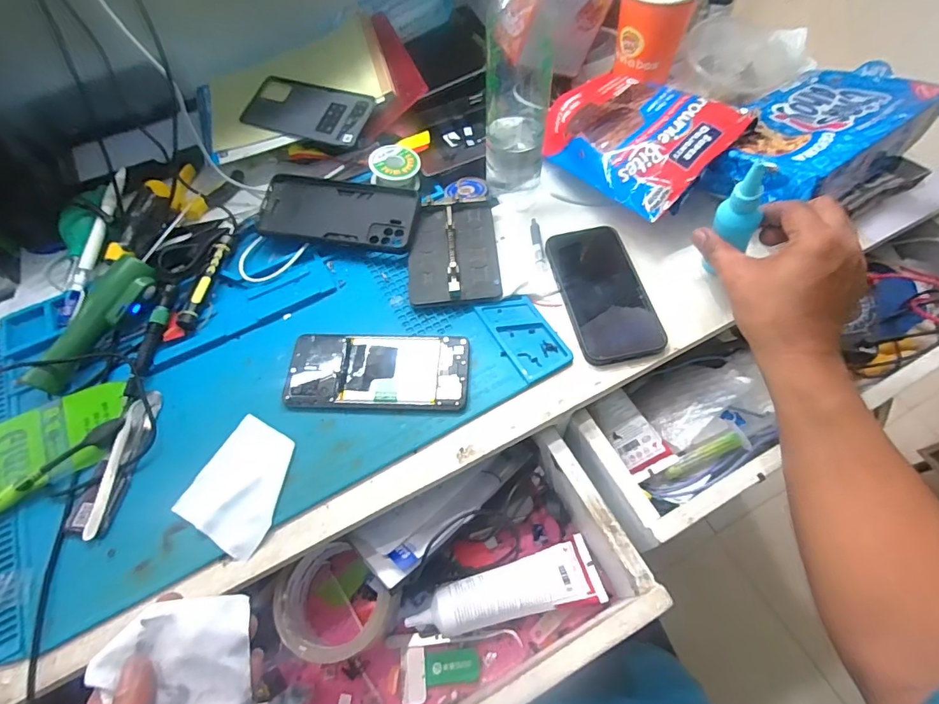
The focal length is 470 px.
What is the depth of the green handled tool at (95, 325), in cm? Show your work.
Edges: (141, 260), (33, 388)
Actual span across the view ≈ 15.2 cm
Span in pixels = √((141 - 33)² + (388 - 260)²) = 167 px
Distance = focal length · actual span / span in pixels = 470 · 15.2 / 167 = 42.8 cm
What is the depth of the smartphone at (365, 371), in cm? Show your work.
Edges: (289, 370), (468, 374)
Actual span across the view ≈ 15.6 cm
Span in pixels = √((468 - 289)² + (374 - 370)²) = 179 px
Distance = focal length · actual span / span in pixels = 470 · 15.6 / 179 = 41.0 cm
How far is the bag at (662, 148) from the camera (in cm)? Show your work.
Edges: (561, 94), (699, 177)
Actual span across the view ≈ 17.1 cm
Span in pixels = √((699 - 561)² + (177 - 94)²) = 161 px
Distance = focal length · actual span / span in pixels = 470 · 17.1 / 161 = 49.9 cm
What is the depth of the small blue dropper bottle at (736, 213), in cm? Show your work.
Edges: (766, 166), (724, 241)
Actual span across the view ≈ 7.4 cm
Span in pixels = √((766 - 724)² + (241 - 166)²) = 86 px
Distance = focal length · actual span / span in pixels = 470 · 7.4 / 86 = 40.4 cm
